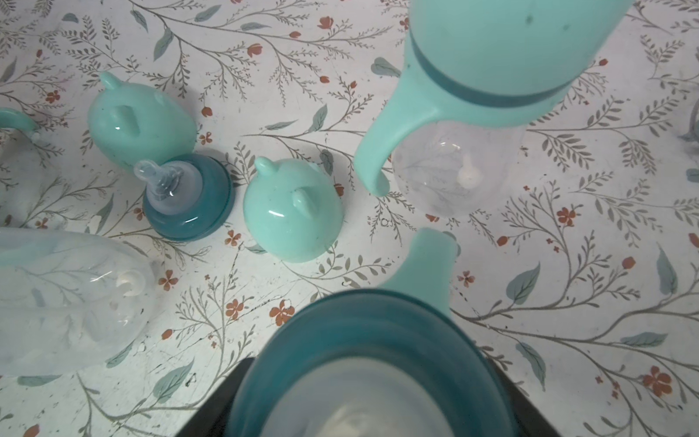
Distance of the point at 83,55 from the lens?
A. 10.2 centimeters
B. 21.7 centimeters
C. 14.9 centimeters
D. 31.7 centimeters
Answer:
D. 31.7 centimeters
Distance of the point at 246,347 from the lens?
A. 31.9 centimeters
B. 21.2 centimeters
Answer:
B. 21.2 centimeters
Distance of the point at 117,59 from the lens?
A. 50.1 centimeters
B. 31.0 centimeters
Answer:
B. 31.0 centimeters
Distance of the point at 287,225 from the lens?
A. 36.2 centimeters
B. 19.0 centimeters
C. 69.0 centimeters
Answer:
B. 19.0 centimeters
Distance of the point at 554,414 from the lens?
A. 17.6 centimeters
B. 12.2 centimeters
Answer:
A. 17.6 centimeters
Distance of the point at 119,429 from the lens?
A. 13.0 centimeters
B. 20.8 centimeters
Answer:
B. 20.8 centimeters
